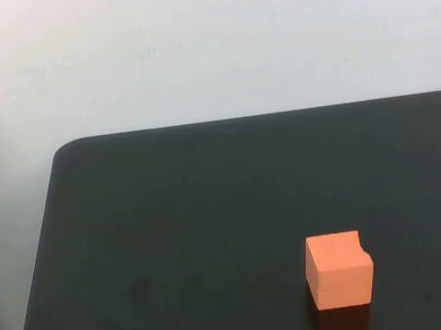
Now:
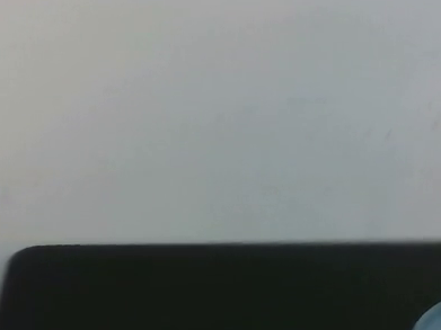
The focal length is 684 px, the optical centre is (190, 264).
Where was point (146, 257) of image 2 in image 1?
[191, 130]
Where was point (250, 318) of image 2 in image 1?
[306, 172]
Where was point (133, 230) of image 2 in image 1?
[175, 104]
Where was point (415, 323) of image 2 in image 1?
out of view
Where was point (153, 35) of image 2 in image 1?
out of view
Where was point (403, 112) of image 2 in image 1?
out of view
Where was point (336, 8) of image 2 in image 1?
out of view
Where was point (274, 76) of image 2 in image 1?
out of view
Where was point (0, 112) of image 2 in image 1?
out of view
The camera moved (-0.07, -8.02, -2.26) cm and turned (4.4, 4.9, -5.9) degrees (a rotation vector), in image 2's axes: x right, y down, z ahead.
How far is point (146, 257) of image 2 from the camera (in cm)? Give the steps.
Same point in image 1: (191, 130)
Lens distortion: small
Without the rotation = (191, 130) rotated by (-4.4, -4.9, 5.9) degrees = (144, 181)
Shift in y = 181 - 257 = -76 px
Pixels from centre = 181 - 264 = -83 px
Depth = (focal length × move down - pixels from centre × move ahead) / shift = (684 × (-8.02) - (-83) × (-2.26)) / (-76) = (-5485.68 - 187.58) / (-76) = -5673.26 / (-76) = 74.6 cm
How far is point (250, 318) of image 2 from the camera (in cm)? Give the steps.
Same point in image 1: (306, 172)
Lens distortion: small
Without the rotation = (306, 172) rotated by (-4.4, -4.9, 5.9) degrees = (252, 235)
Shift in y = 235 - 318 = -83 px
Pixels from centre = 235 - 264 = -29 px
Depth = (focal length × move down - pixels from centre × move ahead) / shift = (684 × (-8.02) - (-29) × (-2.26)) / (-83) = (-5485.68 - 65.54) / (-83) = -5551.22 / (-83) = 66.9 cm
